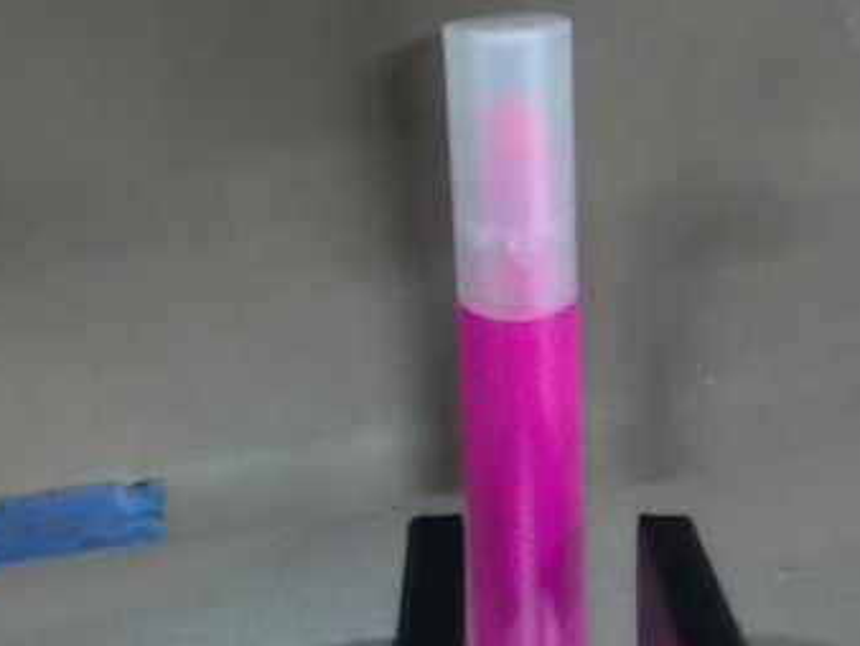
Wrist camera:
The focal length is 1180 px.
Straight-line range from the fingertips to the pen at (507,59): 7.2 cm.
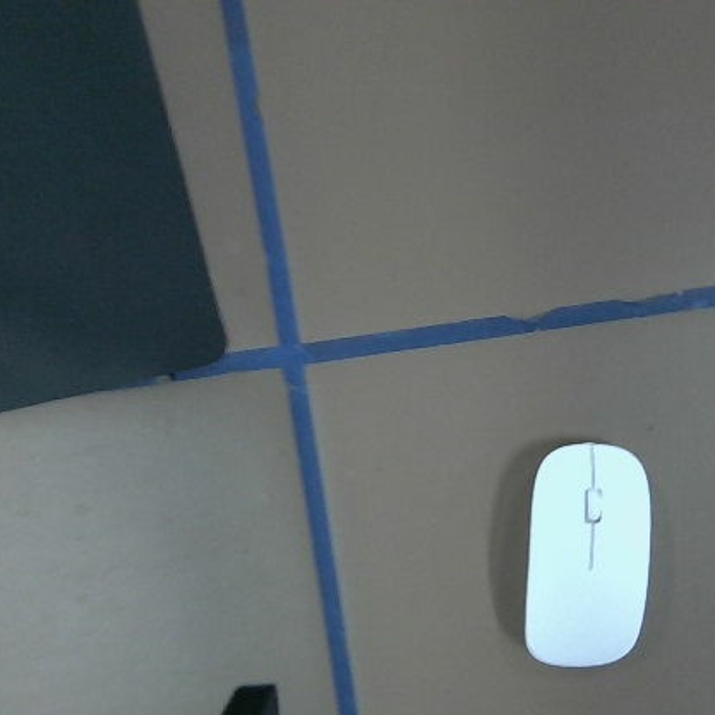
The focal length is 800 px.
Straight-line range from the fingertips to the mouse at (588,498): 22.1 cm.
